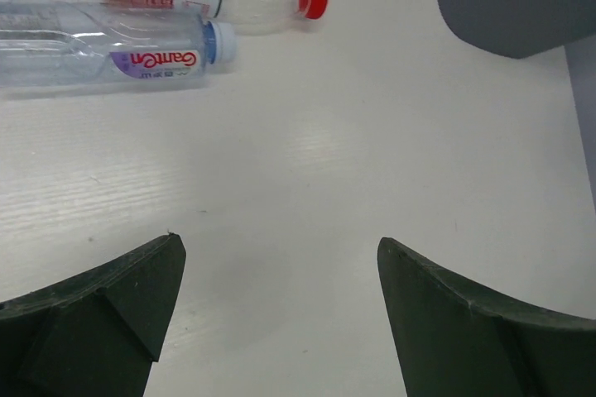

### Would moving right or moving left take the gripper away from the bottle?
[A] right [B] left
A

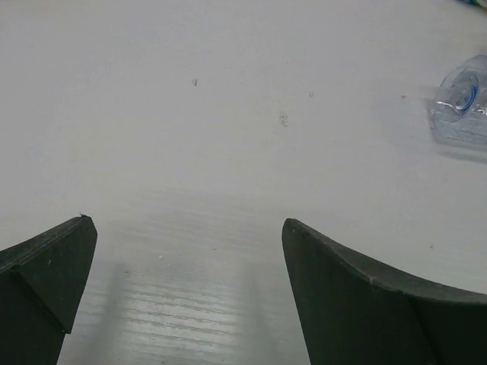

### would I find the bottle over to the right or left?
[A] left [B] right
B

